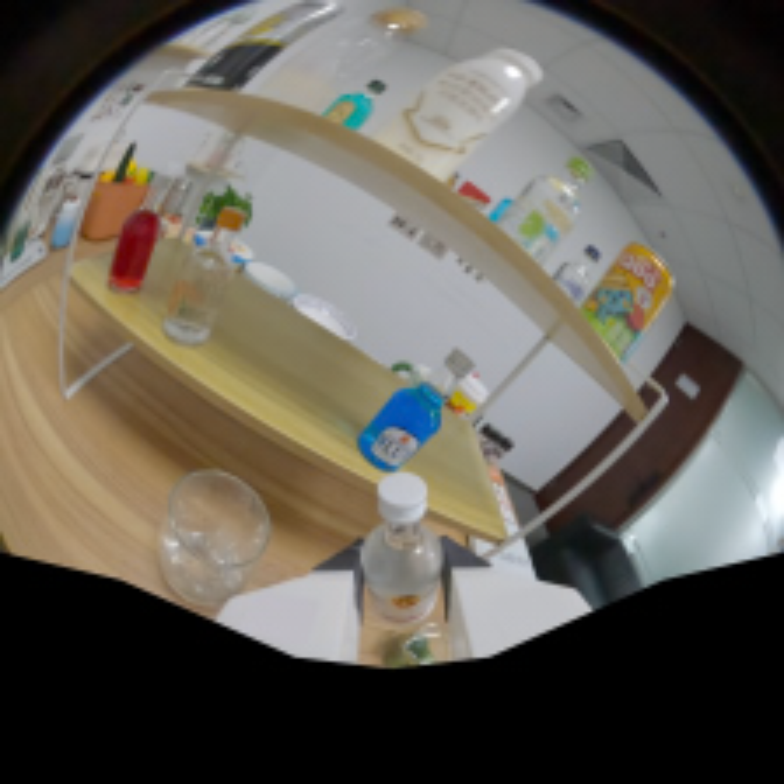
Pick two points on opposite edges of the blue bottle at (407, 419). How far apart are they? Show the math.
Actual span ≈ 9.7 cm
Edge pixels: (368, 459), (467, 360)
Span in pixels = √((467 - 368)² + (459 - 360)²) = 140 px
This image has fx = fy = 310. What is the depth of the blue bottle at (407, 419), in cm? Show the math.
Depth = focal length × actual span / span in pixels = 310 × 9.7 / 140 = 21.5 cm
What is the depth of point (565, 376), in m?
2.21
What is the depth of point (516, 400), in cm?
231.8
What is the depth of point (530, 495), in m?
2.79
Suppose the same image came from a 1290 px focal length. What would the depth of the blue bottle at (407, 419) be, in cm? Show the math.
Depth = focal length × actual span / span in pixels = 1290 × 9.7 / 140 = 89.4 cm
